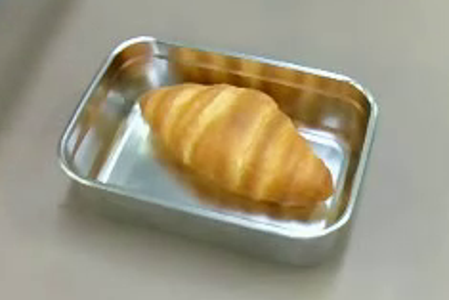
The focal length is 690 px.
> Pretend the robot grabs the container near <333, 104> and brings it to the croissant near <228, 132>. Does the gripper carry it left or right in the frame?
Left.
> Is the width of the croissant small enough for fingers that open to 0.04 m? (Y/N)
N.
